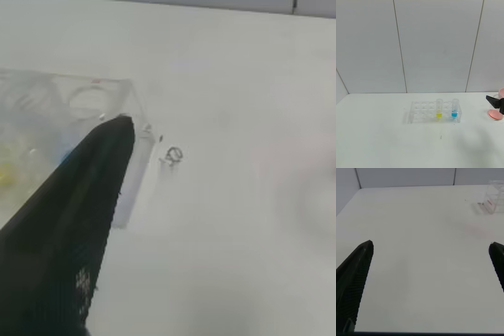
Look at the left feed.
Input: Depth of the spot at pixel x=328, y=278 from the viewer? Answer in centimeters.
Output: about 26.2 centimeters
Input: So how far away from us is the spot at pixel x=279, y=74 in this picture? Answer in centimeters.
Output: about 36.4 centimeters
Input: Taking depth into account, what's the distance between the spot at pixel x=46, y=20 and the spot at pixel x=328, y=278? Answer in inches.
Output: about 15.4 inches
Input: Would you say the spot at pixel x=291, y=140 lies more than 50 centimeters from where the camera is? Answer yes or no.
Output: no
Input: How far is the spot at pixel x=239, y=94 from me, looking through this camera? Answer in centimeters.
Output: about 36.0 centimeters
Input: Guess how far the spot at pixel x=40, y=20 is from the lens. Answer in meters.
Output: about 0.466 meters
